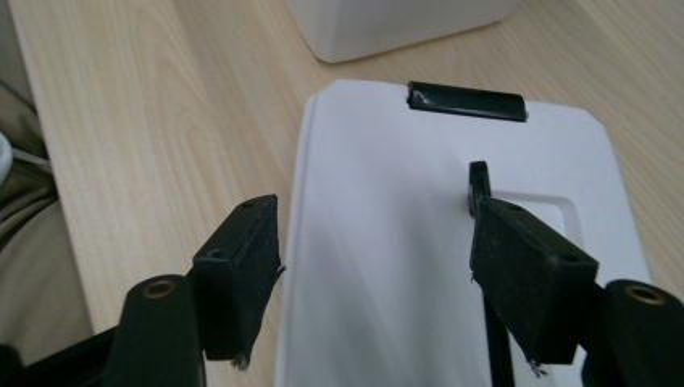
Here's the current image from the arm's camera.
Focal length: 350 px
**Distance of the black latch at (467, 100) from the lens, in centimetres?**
Roughly 19.2 centimetres from the viewpoint.

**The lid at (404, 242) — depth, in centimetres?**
16.2 centimetres or so.

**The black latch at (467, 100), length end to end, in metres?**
around 0.067 metres

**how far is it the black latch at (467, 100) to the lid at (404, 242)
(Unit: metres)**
Close to 0.089 metres.

